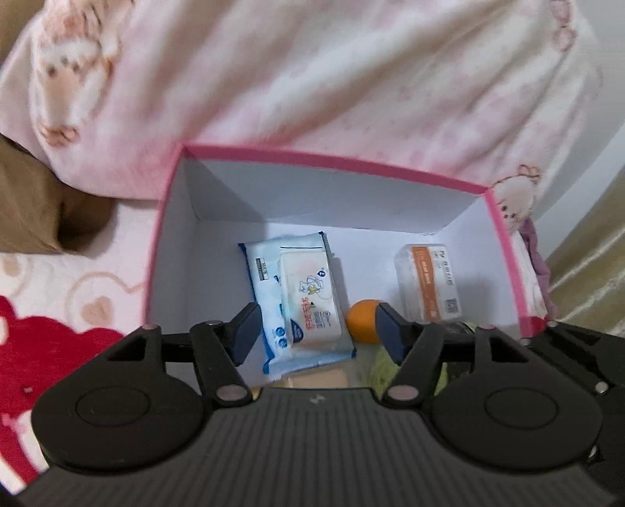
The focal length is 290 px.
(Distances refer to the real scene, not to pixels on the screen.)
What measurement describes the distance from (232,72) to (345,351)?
24.0cm

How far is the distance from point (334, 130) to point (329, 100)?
0.098 ft

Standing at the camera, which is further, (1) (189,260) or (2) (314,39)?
(1) (189,260)

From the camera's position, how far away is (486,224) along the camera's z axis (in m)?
0.26

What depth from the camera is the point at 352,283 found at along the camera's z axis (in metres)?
0.29

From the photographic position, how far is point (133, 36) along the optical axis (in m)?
0.13

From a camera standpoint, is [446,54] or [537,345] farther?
[446,54]

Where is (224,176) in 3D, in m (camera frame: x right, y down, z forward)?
(-0.074, -0.057, 0.223)

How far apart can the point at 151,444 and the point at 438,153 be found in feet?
0.97

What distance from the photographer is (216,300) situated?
251 millimetres

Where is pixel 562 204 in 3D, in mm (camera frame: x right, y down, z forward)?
(777, -135, 674)

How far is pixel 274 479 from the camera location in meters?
0.04

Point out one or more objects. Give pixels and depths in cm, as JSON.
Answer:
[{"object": "orange", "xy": [363, 320], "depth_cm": 24.3}, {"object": "small wipes pack", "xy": [312, 300], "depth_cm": 23.8}, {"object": "pink box", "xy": [335, 161], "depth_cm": 21.8}, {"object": "white-and-orange packet", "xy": [427, 286], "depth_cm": 27.8}, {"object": "pink quilt", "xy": [312, 78], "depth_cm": 19.5}]

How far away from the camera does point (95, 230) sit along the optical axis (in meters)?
0.24

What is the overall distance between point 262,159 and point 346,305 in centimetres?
15.8

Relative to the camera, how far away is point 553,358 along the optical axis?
119mm

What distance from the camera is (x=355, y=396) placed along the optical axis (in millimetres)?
62

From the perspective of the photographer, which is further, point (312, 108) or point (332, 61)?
point (312, 108)
